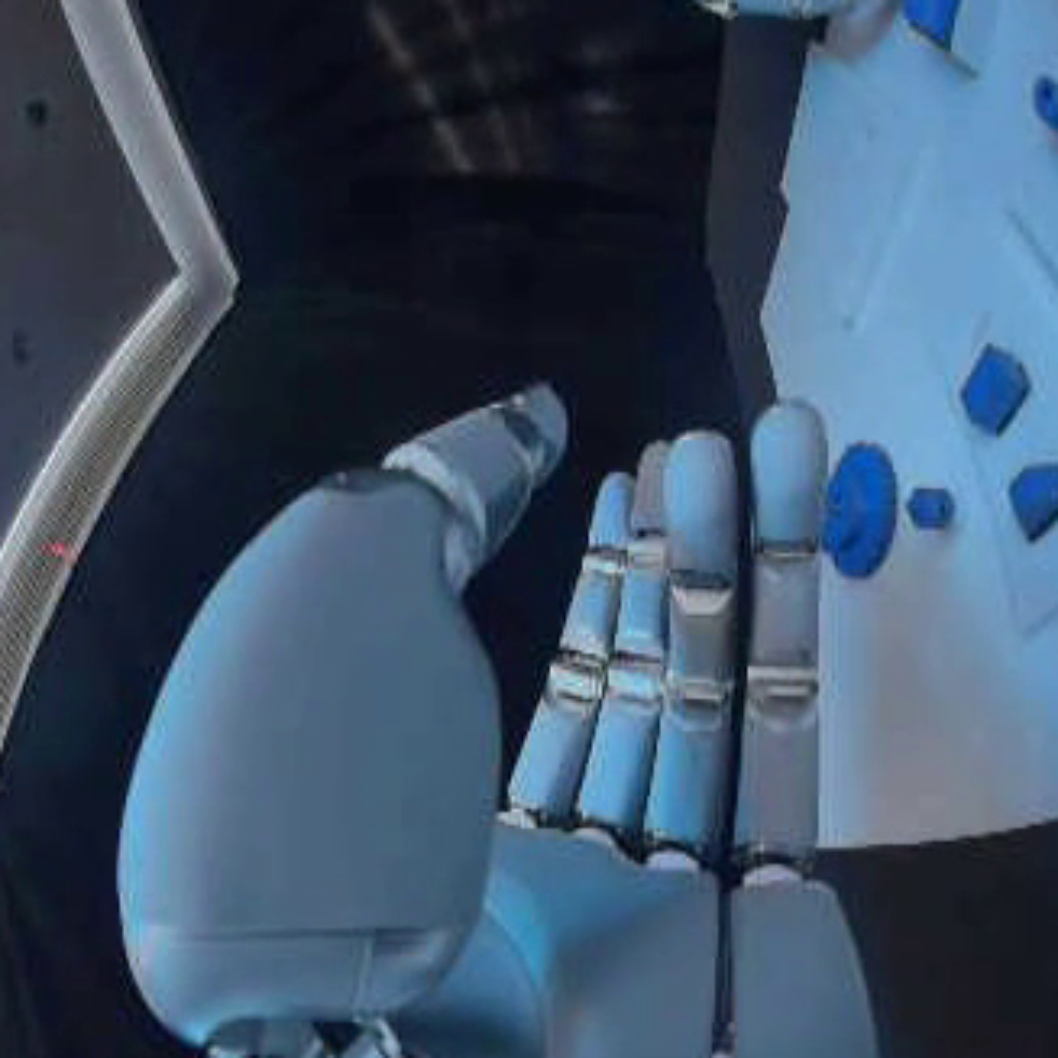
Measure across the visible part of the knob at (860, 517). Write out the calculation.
Real size ≈ 5.6 cm
Endpoints: (855, 578), (867, 446)
Size in pixels = √((867 - 855)² + (578 - 446)²) = 133 px
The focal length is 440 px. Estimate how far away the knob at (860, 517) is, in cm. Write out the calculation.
Depth = focal length × real size / size in pixels = 440 × 5.6 / 133 = 18.5 cm
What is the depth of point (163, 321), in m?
1.313
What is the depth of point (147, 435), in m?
1.294
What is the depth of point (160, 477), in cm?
117.8
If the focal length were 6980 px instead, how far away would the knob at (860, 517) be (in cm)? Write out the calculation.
Depth = focal length × real size / size in pixels = 6980 × 5.6 / 133 = 293.9 cm
